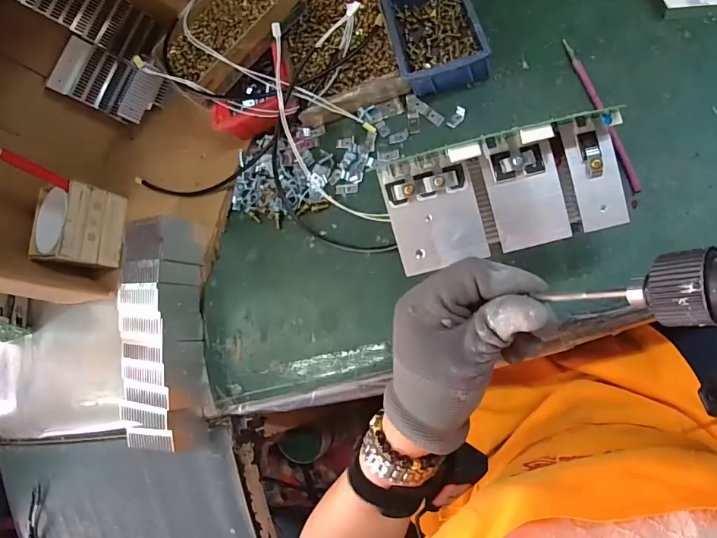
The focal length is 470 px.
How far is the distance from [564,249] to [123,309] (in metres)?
0.502

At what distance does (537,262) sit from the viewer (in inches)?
16.46

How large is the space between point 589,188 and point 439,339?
0.563 feet

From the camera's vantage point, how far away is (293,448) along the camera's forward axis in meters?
0.778

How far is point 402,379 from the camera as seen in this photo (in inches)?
10.82

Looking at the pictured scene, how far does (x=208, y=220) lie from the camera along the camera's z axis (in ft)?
1.828

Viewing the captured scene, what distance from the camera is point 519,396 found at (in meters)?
0.548

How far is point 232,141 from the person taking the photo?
55.8cm

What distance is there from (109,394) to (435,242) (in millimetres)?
555

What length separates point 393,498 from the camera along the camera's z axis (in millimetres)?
314

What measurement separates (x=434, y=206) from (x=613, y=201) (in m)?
0.139

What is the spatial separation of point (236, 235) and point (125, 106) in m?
0.291

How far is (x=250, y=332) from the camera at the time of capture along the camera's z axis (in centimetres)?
51.6

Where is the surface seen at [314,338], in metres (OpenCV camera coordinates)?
(-0.047, 0.073, 0.487)

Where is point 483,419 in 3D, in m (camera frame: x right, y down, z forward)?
(0.150, 0.184, 0.534)

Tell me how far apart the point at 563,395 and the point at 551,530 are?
34.3cm

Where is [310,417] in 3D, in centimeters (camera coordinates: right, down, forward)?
(-8.2, 24.0, 73.1)

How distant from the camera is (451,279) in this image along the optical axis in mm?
256
